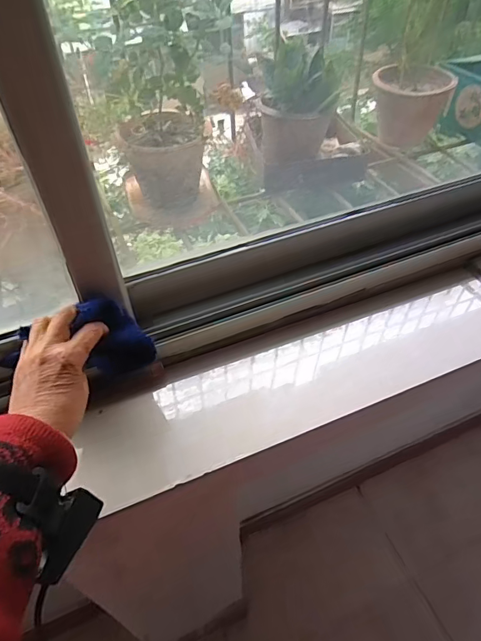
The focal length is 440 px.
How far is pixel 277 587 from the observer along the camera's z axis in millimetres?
1113

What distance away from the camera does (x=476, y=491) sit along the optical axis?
1.228 metres

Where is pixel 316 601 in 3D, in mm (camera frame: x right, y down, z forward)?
(191, 708, 1108)

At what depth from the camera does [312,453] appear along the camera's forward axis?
1263 mm

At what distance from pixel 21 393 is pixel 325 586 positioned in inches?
41.52

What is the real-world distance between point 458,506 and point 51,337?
1239 mm

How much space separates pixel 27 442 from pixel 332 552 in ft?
3.470

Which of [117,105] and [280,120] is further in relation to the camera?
[280,120]

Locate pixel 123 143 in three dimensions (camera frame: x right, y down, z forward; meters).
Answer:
(-0.211, -0.319, 0.795)

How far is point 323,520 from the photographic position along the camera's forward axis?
3.905 feet

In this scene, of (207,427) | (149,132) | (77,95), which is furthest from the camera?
(149,132)

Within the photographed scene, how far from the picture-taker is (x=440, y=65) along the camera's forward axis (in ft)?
3.226

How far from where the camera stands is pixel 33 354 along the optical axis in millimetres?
375

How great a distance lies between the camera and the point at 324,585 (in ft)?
3.687

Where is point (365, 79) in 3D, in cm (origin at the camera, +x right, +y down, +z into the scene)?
(29.8, -57.5, 104.9)

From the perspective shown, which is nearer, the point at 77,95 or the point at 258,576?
the point at 77,95

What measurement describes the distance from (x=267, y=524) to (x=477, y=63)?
3.935 ft

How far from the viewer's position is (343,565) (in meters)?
1.143

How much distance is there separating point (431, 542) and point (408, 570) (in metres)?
0.104

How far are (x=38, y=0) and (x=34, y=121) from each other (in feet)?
0.244

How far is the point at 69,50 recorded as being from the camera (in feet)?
2.298

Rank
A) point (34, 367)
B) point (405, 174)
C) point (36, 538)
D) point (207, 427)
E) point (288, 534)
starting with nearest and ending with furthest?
point (36, 538), point (34, 367), point (207, 427), point (405, 174), point (288, 534)

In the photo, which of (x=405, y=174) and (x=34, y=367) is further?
(x=405, y=174)
